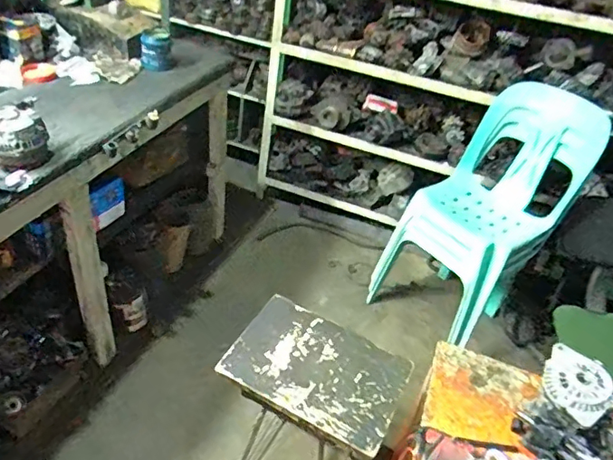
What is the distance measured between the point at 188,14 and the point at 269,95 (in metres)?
0.668

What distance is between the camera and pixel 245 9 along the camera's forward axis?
2.524 m

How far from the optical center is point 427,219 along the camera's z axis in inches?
73.55

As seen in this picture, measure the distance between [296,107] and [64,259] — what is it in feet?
4.296

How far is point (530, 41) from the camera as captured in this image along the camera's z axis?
224.8 cm

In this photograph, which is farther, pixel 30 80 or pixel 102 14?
pixel 102 14

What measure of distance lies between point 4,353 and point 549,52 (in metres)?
2.286

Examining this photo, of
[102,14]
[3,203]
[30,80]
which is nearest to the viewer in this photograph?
[3,203]

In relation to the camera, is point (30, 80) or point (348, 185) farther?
point (348, 185)

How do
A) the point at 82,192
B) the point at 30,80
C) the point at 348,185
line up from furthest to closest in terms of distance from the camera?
the point at 348,185
the point at 30,80
the point at 82,192

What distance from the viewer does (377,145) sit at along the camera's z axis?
2358 mm

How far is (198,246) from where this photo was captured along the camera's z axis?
214.5 centimetres

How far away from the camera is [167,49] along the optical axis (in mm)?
1640

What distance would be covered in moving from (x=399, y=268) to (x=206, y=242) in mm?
911

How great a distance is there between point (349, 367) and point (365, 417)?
0.133 m

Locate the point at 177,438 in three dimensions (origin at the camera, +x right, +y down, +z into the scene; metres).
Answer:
(-0.398, 0.645, 1.579)

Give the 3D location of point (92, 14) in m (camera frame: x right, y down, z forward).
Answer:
(-0.689, -0.694, 1.631)

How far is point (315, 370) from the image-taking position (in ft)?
3.971

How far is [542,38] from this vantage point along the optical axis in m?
2.225

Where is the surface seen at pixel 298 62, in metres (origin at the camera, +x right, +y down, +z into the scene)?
(-0.039, -0.766, 2.367)

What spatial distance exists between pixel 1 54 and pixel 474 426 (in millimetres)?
1569

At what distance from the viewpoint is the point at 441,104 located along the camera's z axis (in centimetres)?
238.6

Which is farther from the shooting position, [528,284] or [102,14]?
[528,284]
